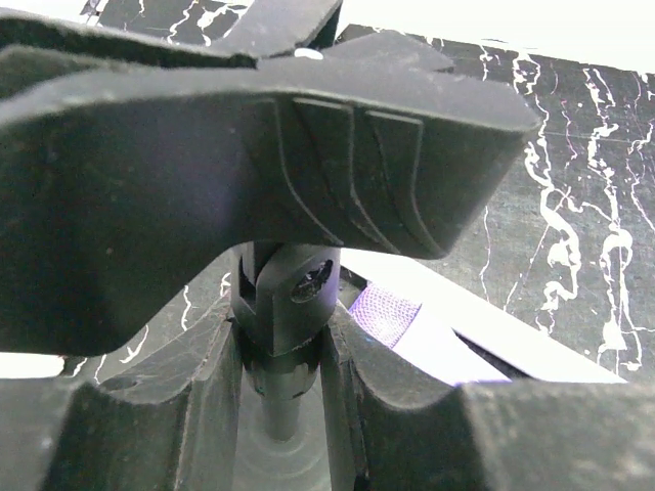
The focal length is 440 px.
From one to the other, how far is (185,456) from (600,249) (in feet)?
1.122

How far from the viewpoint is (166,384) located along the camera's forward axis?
0.072m

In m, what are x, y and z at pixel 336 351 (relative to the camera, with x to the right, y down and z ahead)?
(0.002, 0.023, 0.097)

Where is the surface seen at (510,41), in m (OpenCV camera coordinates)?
(0.163, -0.183, 0.411)

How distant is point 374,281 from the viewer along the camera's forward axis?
0.276 metres

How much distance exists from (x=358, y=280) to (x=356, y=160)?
228 millimetres

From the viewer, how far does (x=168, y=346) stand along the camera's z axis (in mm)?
95

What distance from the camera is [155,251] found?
0.213 feet

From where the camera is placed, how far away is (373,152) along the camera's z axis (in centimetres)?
6.5

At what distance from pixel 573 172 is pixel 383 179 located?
343mm

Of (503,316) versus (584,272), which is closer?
(503,316)

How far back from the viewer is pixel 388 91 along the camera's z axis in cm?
6.3

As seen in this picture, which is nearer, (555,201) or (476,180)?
(476,180)

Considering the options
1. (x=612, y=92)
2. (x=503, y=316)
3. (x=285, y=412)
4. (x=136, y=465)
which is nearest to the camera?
(x=136, y=465)

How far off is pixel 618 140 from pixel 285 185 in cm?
39.8

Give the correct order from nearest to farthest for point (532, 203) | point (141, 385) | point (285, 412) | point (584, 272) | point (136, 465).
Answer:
point (136, 465), point (141, 385), point (285, 412), point (584, 272), point (532, 203)

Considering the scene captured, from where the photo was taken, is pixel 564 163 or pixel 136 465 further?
pixel 564 163

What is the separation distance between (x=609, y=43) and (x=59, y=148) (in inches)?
18.60

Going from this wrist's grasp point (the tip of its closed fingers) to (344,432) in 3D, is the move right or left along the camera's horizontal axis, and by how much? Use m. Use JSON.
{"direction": "right", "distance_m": 0.019}

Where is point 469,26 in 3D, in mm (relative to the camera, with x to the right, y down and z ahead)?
(124, -194, 402)

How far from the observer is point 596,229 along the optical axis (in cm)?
33.4

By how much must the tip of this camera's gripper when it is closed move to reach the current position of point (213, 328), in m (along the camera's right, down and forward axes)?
(-0.013, 0.001, -0.042)

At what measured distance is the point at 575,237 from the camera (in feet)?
1.080

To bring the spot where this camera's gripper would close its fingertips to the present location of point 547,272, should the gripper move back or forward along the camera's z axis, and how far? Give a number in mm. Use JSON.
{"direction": "forward", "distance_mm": 165}

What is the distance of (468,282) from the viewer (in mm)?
304

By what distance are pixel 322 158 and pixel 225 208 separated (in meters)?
0.017

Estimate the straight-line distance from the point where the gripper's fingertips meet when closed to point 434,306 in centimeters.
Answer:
14.7
